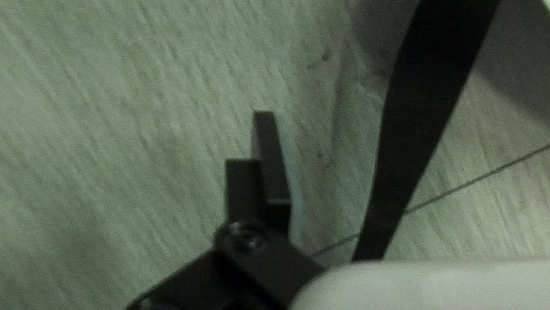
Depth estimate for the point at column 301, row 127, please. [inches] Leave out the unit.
7.6
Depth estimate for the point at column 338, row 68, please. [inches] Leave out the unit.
7.4
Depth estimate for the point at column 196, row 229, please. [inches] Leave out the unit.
8.1
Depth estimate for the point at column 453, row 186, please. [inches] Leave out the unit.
8.4
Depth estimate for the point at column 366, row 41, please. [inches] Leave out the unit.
7.2
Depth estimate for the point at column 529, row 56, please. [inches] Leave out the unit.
7.7
